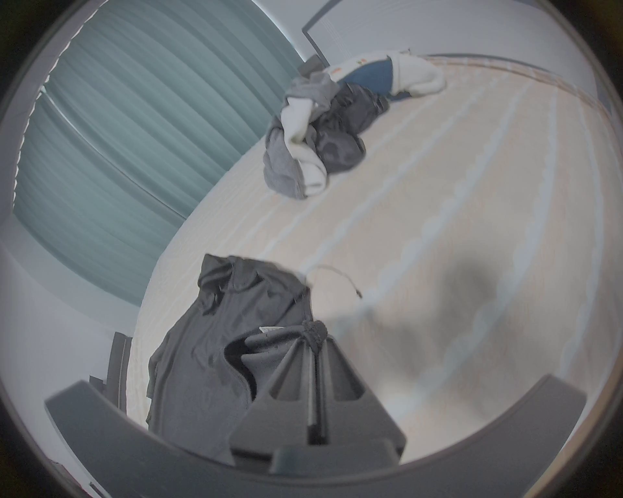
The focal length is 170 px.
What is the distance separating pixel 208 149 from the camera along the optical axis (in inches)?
43.89

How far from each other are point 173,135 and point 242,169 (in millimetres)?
961

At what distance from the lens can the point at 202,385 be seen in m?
0.17

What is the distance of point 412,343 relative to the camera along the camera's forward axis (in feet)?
0.32

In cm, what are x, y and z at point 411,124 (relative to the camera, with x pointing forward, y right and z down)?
(21.2, 16.7, -20.6)

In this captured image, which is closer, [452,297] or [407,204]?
[452,297]

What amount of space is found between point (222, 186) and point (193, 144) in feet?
2.44

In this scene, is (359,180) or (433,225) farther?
(359,180)

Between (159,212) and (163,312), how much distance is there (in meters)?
1.34

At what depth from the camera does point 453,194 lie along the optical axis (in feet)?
0.42

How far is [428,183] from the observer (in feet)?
0.49

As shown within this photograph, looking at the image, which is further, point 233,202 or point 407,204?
point 233,202

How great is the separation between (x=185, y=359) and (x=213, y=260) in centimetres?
18.0

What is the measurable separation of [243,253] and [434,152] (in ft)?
1.06

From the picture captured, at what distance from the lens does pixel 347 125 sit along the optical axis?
27.1cm

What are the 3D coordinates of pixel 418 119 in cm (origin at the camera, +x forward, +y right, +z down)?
(20.9, 18.2, -21.9)

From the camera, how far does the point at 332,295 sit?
0.15 m

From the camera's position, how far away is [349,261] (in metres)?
0.16

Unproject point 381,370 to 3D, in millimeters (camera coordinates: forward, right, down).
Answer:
(100, 51, 87)

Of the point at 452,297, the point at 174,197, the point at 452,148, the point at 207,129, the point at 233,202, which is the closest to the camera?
the point at 452,297

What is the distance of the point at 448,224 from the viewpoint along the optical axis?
12.0 centimetres

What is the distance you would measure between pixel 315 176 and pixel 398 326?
0.22 meters

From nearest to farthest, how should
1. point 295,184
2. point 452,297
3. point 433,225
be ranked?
point 452,297, point 433,225, point 295,184
